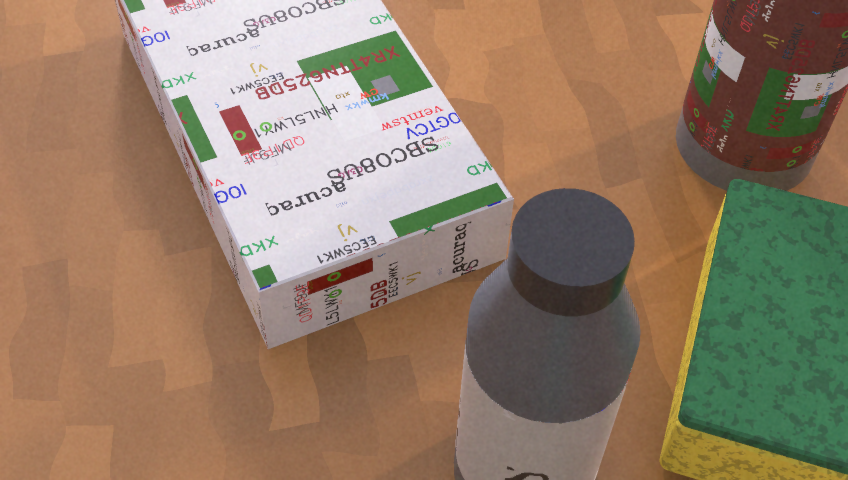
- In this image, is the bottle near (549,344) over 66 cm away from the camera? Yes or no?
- no
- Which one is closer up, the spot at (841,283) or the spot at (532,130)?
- the spot at (841,283)
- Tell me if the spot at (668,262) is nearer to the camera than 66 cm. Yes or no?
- yes
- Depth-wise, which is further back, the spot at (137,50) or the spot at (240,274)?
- the spot at (137,50)
